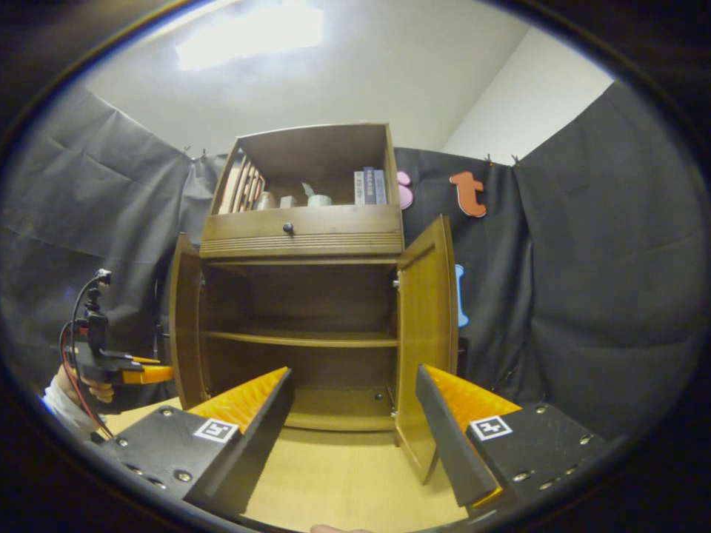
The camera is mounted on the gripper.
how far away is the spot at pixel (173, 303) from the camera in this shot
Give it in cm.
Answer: 42.4
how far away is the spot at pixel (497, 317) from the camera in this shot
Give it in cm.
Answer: 87.6
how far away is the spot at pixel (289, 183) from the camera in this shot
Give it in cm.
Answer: 105.9
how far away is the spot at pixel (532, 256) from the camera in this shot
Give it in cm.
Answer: 92.1
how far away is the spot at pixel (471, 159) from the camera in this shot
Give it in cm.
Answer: 114.1
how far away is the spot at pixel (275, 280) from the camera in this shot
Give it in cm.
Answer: 86.3
